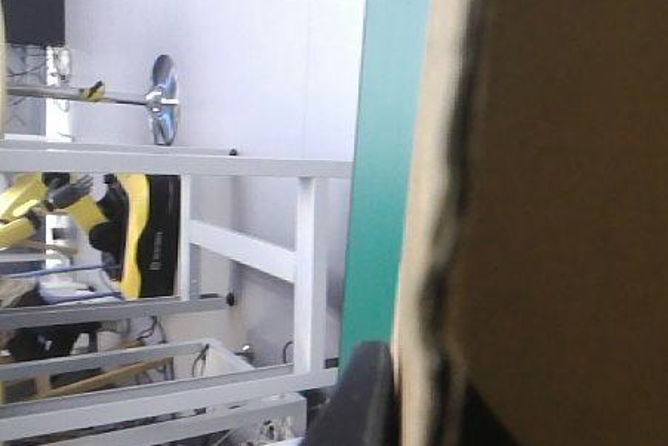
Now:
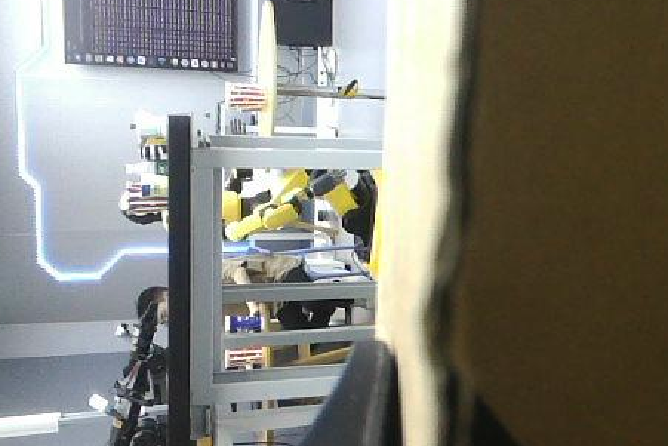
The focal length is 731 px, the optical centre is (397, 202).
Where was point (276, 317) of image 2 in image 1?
[5, 349]
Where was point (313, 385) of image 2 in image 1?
[70, 418]
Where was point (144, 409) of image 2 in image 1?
out of view
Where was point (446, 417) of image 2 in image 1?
on the gripper
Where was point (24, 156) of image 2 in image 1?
out of view
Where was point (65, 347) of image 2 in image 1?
out of view
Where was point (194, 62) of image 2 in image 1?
out of view
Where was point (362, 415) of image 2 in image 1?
on the gripper
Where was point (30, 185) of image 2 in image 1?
out of view
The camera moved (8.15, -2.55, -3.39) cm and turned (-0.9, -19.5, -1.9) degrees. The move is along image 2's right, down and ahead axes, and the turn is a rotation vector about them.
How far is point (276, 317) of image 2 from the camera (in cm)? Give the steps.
In image 1: (5, 349)
Lens distortion: small
With the camera's turn undone = (5, 349) rotated by (0.9, 19.5, 1.9) degrees = (282, 314)
Parallax in x = 282 - 276 = 6 px, too small to triangulate
Depth ≈ 433.8 cm
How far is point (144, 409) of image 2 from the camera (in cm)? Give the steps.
In image 1: out of view, so can't triangulate
Depth ≈ 260.0 cm
